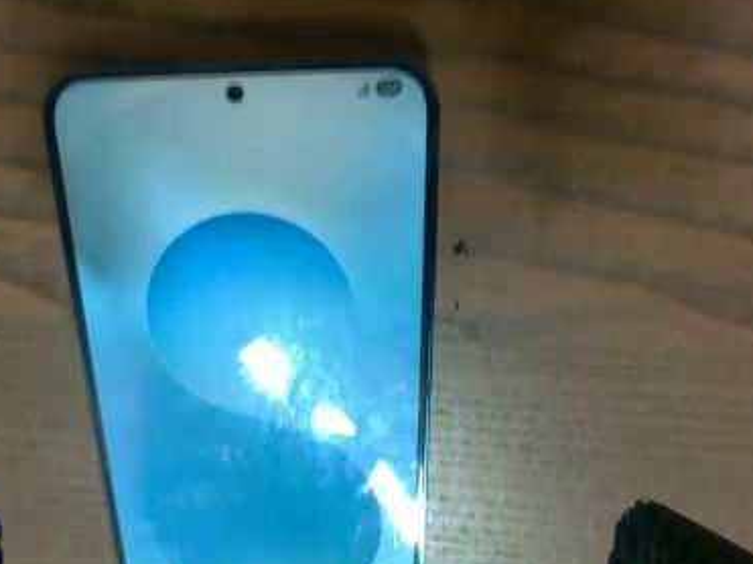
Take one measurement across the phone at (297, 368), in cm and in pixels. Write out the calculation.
Actual span ≈ 7.4 cm
Endpoints: (86, 368), (429, 368)
Span in the image = 429 - 86 = 343 px
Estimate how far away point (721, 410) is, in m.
0.151
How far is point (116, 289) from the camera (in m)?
0.137
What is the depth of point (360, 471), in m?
0.150
